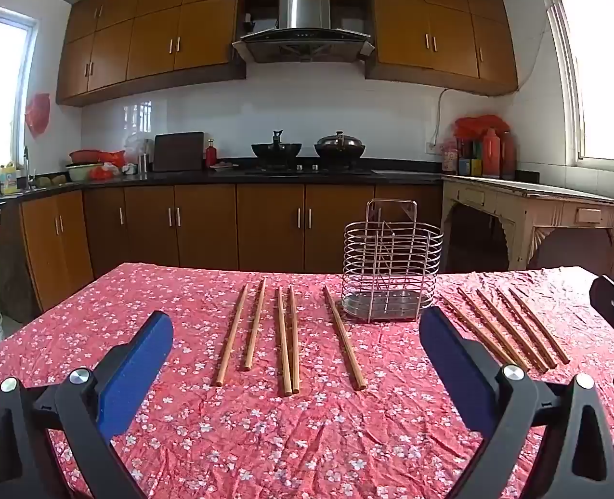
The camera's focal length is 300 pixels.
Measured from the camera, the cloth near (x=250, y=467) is 18.4 cm away.
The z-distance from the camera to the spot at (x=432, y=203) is 153.3 cm.
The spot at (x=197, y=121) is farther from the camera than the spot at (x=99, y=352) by 165.2 cm.
